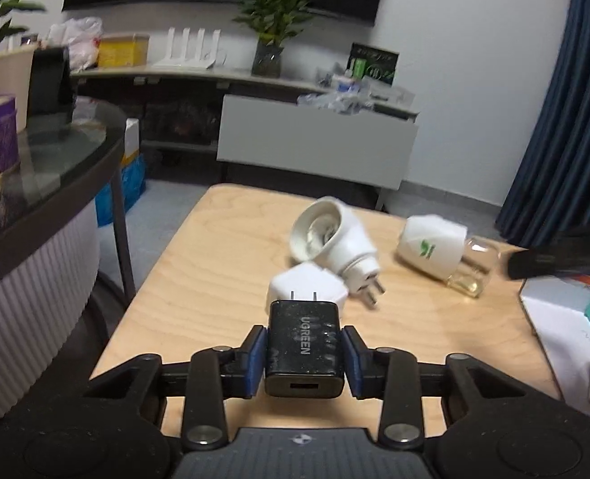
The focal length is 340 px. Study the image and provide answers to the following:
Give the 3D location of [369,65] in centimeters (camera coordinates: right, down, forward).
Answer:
(25.7, -61.4, 104.3)

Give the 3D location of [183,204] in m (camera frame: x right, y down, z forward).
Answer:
(-0.345, -0.111, 1.000)

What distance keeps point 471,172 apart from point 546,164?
1.193ft

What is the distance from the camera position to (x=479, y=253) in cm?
25.1

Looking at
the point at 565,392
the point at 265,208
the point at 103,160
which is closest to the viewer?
the point at 565,392

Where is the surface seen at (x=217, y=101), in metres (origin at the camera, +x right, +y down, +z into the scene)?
(-0.236, -0.422, 0.939)

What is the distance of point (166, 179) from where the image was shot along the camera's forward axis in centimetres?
111.0

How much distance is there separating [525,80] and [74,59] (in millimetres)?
1688

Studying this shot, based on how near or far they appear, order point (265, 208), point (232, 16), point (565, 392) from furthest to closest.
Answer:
point (232, 16), point (265, 208), point (565, 392)

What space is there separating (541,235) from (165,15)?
1580mm

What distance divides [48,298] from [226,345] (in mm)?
208

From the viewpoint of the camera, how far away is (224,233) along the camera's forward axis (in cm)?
27.8

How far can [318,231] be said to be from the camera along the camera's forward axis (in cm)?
24.2

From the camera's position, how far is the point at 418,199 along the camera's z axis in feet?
4.419

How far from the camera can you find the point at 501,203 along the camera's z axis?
1.339 m

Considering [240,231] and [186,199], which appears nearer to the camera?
[240,231]

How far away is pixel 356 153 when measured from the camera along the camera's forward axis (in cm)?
89.8

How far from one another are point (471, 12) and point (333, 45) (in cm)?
56.4

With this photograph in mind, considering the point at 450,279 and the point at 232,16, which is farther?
the point at 232,16

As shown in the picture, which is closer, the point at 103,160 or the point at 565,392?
the point at 565,392

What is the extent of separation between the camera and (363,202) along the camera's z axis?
1.186m

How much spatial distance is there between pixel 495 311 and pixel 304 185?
1.040 m

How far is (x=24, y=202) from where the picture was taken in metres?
0.163
